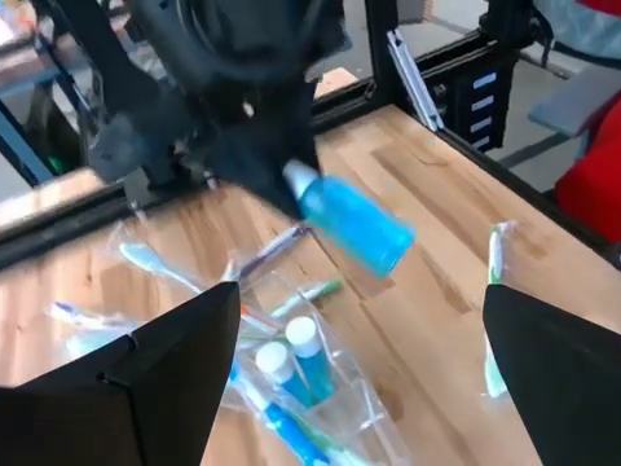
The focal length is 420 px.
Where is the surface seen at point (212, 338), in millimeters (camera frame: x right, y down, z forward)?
(-20, 22, 87)

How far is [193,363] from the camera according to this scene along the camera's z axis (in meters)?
0.078

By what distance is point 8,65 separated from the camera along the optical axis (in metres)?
1.287

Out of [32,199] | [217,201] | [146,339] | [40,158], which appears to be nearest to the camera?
[146,339]

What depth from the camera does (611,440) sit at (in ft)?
0.212

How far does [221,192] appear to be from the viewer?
59.6 centimetres

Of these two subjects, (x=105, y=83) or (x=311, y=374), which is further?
(x=105, y=83)

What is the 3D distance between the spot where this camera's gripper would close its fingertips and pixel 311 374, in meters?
0.219

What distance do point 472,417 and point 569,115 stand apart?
23.92 inches

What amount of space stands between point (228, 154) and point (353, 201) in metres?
0.079

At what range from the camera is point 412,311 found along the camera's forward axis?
1.308 ft

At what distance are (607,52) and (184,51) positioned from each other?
2429 mm

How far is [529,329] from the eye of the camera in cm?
8.5

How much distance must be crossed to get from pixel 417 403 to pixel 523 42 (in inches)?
25.33

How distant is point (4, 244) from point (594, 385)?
71.2 cm

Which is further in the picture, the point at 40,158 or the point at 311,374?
the point at 40,158

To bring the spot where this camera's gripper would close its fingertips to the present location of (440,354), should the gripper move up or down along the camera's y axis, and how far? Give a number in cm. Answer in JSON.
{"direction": "down", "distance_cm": 8.6}

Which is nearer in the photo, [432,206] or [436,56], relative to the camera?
[432,206]

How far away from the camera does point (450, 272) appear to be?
419 millimetres

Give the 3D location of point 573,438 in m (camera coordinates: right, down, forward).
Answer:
(0.048, 0.037, 0.073)

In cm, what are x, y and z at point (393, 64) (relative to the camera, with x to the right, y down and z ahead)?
(12.3, -24.8, 61.2)

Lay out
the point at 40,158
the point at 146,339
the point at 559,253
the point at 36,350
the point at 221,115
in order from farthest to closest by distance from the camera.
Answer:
the point at 40,158
the point at 36,350
the point at 559,253
the point at 221,115
the point at 146,339

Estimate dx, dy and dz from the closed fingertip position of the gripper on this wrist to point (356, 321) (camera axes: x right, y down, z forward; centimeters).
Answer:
(3.1, 6.6, 29.6)

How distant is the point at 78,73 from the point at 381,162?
4.011ft

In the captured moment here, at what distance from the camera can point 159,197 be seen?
1.938 ft

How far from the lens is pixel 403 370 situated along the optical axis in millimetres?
359

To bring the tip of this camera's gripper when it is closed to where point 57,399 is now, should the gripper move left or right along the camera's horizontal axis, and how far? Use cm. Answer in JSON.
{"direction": "left", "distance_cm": 4.1}
